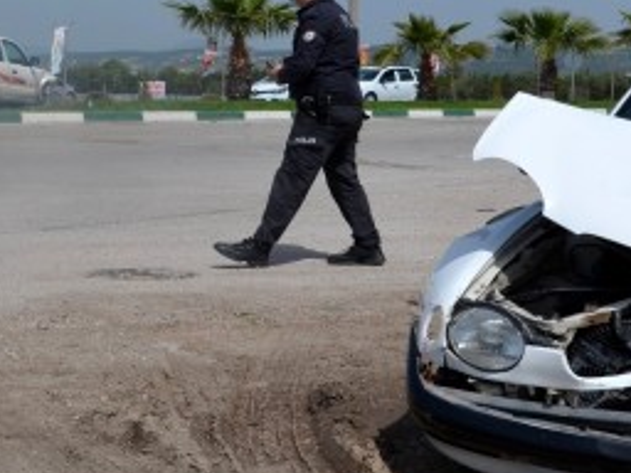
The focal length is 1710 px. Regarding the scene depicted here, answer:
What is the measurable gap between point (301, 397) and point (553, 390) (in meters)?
1.81

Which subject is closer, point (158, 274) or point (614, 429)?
point (614, 429)

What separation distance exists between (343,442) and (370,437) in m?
0.11

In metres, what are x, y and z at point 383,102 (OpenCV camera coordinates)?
(1.82, -3.63, 46.14)

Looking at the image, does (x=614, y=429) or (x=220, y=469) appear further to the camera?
(x=220, y=469)

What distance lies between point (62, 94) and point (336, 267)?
23963mm

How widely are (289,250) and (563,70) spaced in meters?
43.9

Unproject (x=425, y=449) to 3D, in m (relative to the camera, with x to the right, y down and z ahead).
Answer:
(0.35, 0.68, 5.43)

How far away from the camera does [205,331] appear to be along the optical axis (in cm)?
748

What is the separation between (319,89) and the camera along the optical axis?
9421mm

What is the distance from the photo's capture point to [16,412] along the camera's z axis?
19.5 feet

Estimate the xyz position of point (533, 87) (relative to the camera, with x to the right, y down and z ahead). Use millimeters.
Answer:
(6856, -4702, 53443)

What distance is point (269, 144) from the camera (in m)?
24.0

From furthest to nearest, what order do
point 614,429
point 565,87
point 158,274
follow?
point 565,87, point 158,274, point 614,429

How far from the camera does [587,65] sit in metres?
54.2

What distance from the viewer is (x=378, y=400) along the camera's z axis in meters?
6.12

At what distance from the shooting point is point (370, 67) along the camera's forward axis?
5415cm

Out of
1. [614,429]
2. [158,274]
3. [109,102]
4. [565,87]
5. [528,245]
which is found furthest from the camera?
[565,87]

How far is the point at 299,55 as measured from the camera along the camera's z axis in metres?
9.41

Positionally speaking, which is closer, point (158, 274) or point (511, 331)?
point (511, 331)

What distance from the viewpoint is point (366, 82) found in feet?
168

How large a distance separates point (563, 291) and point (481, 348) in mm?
447

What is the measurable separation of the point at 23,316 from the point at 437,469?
3.14 meters
